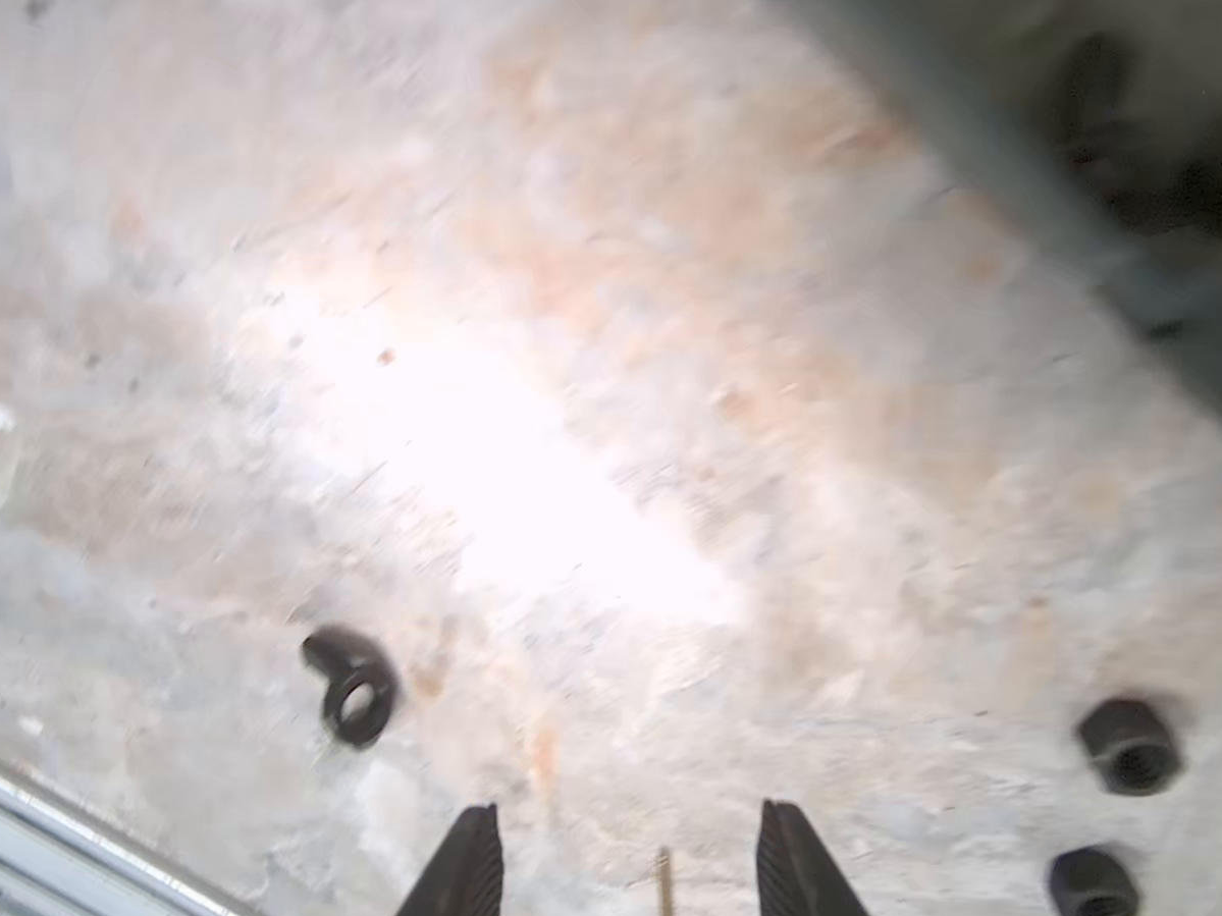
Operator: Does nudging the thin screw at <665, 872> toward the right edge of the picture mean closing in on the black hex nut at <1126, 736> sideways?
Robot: yes
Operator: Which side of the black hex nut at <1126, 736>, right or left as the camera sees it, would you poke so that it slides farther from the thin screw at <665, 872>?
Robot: left
